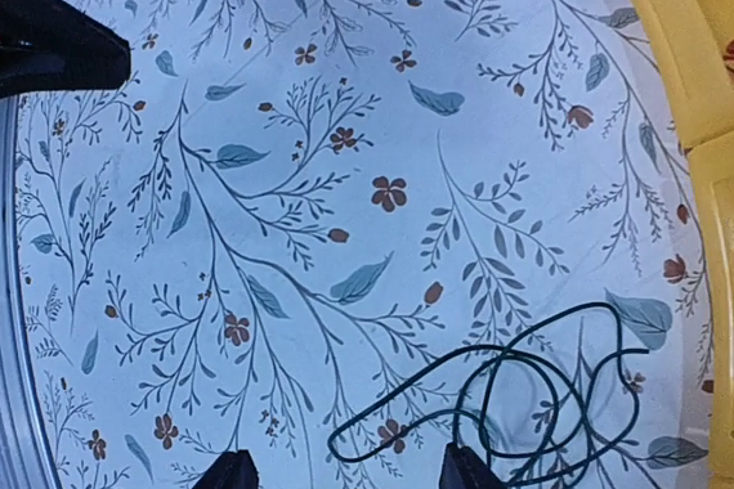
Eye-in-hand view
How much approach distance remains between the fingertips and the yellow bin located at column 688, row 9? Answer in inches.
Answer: 3.3 inches
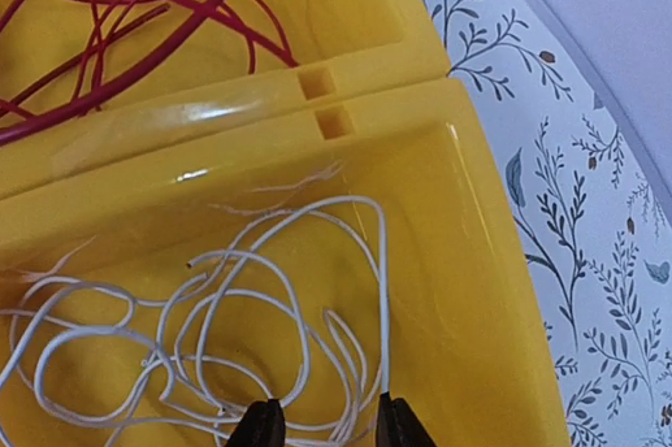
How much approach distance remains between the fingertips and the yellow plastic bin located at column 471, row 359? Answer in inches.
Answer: 0.7 inches
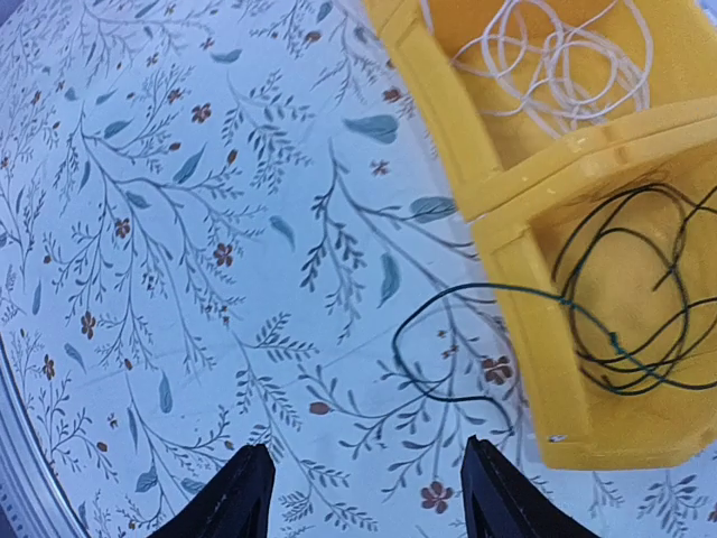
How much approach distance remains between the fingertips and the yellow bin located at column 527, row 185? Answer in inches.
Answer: 3.0 inches
